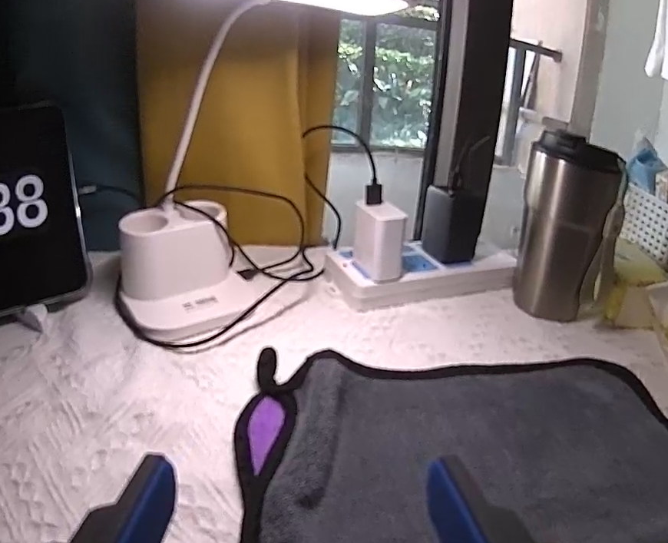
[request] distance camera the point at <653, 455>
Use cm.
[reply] 24.2 cm
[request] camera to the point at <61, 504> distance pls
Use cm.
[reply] 19.3 cm
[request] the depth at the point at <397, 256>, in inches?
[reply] 15.3 in
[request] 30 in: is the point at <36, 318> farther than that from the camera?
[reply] nope
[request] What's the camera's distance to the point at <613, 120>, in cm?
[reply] 205.1 cm
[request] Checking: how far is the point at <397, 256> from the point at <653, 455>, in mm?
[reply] 252 mm
